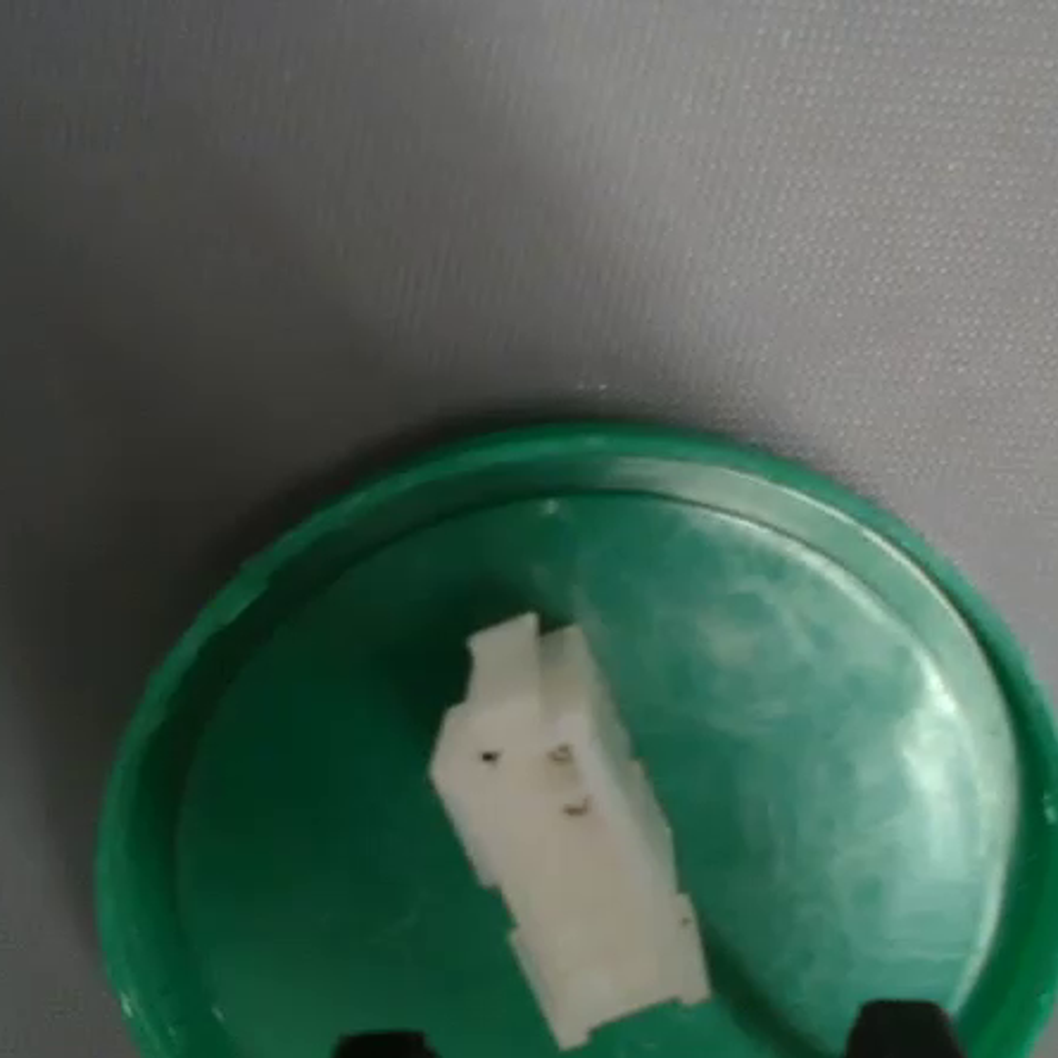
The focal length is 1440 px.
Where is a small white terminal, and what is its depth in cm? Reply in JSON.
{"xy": [567, 835], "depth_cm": 11.0}
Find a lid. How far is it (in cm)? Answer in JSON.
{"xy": [864, 712], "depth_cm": 13.1}
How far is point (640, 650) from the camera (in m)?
0.128
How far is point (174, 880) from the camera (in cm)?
13.4
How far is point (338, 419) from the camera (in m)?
0.125
